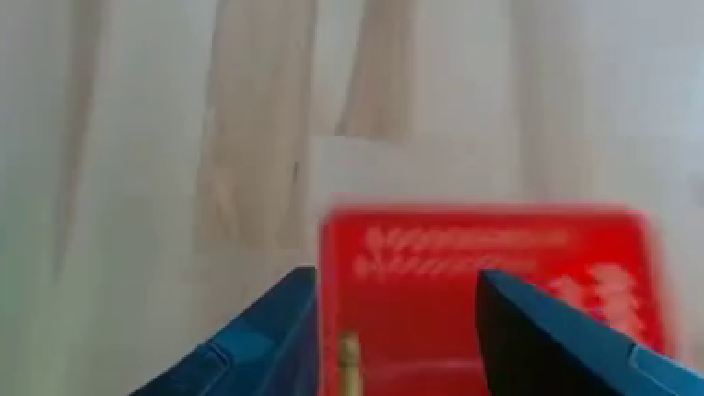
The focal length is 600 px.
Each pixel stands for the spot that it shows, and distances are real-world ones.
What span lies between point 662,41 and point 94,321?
0.288m

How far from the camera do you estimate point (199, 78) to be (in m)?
0.246

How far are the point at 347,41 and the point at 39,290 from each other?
0.157m

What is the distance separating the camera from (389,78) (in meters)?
0.262

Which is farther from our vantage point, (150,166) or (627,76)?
(627,76)

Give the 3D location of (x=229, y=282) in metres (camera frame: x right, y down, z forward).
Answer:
(-0.046, 0.031, 0.223)

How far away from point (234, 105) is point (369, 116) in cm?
5.6

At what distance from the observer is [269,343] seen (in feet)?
0.246

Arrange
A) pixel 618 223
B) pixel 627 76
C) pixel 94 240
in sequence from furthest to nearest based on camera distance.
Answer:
pixel 627 76
pixel 94 240
pixel 618 223

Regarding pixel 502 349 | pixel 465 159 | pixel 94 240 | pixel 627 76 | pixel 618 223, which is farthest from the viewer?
pixel 627 76

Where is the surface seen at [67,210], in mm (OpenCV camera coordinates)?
(-105, 5, 220)

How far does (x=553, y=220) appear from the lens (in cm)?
19.6

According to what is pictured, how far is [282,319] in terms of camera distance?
0.082 meters

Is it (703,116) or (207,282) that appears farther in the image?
(703,116)

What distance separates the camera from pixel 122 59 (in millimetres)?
242

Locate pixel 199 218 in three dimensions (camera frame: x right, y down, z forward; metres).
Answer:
(-0.058, 0.008, 0.229)

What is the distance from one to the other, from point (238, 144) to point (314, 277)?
0.483ft

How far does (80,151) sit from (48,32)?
5.4 cm

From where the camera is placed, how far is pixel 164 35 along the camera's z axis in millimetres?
249

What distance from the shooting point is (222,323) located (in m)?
0.218

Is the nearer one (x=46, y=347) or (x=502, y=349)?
(x=502, y=349)

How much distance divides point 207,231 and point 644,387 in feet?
0.607

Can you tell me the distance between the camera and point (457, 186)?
252 millimetres
